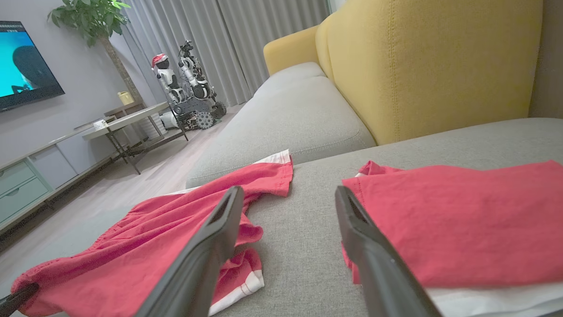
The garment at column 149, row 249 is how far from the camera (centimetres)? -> approximately 27.4 cm
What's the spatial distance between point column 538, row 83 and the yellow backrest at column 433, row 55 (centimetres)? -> approximately 23.2 cm
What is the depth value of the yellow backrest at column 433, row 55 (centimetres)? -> approximately 43.7 cm
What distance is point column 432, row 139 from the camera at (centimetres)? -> approximately 39.1 cm
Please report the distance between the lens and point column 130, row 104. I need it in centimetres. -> approximately 273.6 cm
